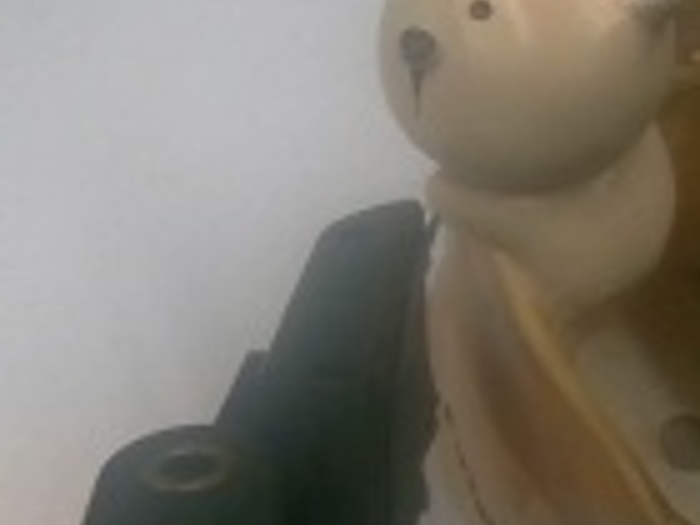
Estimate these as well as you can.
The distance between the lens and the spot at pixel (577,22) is 88 millimeters.
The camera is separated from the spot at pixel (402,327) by 89 millimeters.
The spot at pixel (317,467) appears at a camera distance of 77 millimeters.
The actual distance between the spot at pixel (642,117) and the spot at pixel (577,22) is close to 10 millimeters.
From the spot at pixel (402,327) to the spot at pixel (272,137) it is 128 millimeters.
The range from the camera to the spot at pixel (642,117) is 84 millimeters.
